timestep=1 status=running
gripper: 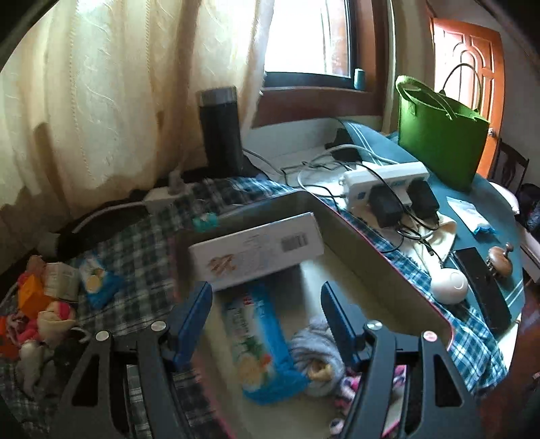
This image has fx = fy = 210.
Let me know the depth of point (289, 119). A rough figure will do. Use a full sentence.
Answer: The camera is separated from point (289, 119) by 585 millimeters.
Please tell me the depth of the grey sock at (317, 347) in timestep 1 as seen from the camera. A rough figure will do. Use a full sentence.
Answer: The estimated depth of the grey sock at (317, 347) in timestep 1 from the camera is 132 millimeters.
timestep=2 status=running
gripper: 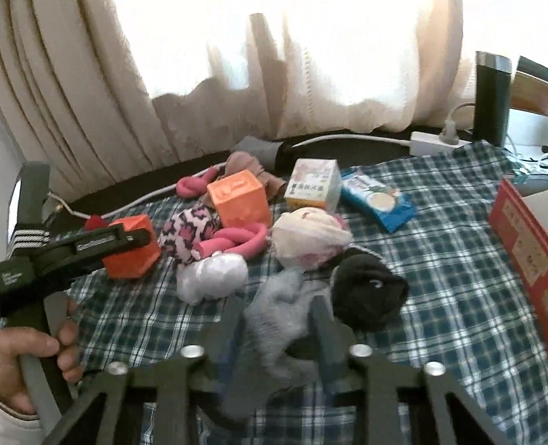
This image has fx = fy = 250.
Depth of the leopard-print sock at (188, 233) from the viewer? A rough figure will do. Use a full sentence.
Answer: The range from the camera to the leopard-print sock at (188, 233) is 218 millimeters.
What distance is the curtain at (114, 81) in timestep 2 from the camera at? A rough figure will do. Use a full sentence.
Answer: The distance between the camera and the curtain at (114, 81) in timestep 2 comes out to 372 millimeters.
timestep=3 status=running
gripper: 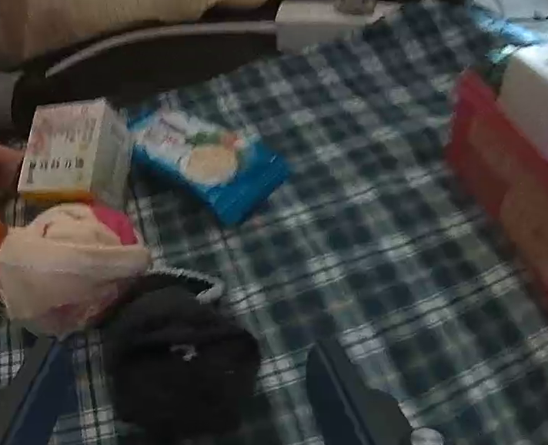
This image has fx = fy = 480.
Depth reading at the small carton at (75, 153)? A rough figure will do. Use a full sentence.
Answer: From the viewpoint of this photo, the small carton at (75, 153) is 218 millimeters away.
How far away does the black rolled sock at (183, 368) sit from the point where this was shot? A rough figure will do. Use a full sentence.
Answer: The camera sees the black rolled sock at (183, 368) at a depth of 148 millimeters.
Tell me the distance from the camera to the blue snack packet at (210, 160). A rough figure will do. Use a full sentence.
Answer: The blue snack packet at (210, 160) lies at roughly 249 millimeters from the camera.
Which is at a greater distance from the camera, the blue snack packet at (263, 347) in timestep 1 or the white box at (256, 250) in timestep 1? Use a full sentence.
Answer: Comparing the white box at (256, 250) in timestep 1 and the blue snack packet at (263, 347) in timestep 1, the more distant object is the white box.
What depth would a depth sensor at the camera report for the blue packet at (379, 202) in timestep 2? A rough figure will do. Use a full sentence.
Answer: The estimated depth of the blue packet at (379, 202) in timestep 2 from the camera is 249 millimeters.
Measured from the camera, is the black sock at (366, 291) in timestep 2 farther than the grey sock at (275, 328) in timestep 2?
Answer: Yes
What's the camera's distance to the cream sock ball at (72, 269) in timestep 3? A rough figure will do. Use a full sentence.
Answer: From the look of it, the cream sock ball at (72, 269) in timestep 3 is 174 millimeters from the camera.
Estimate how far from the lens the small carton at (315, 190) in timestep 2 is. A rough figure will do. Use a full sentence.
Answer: The z-distance from the camera to the small carton at (315, 190) in timestep 2 is 246 millimeters.
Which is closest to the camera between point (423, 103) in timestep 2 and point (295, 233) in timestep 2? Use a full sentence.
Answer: Out of point (423, 103) in timestep 2 and point (295, 233) in timestep 2, closest to the camera is point (295, 233) in timestep 2.
